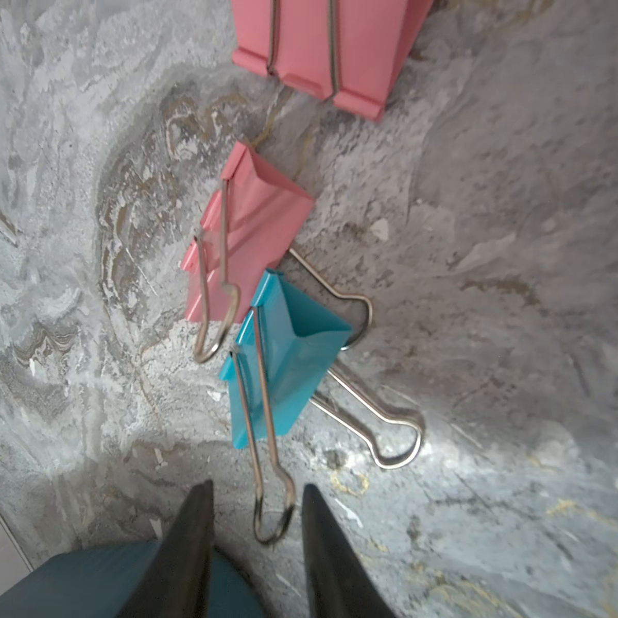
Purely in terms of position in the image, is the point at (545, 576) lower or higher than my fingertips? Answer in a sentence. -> The point at (545, 576) is lower in the image.
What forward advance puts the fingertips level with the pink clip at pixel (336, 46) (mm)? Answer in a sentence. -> Along the tool axis, the pink clip at pixel (336, 46) sits beyond the tool tip by 42 mm.
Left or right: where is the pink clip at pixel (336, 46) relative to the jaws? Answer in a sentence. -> In this image, the pink clip at pixel (336, 46) sits on the gripper's right.
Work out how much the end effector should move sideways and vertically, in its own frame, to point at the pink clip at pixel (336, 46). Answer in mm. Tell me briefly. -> You'd move 19 mm right and 103 mm up.
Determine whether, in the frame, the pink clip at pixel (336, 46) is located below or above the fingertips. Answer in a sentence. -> The pink clip at pixel (336, 46) appears above the fingertips in the frame.
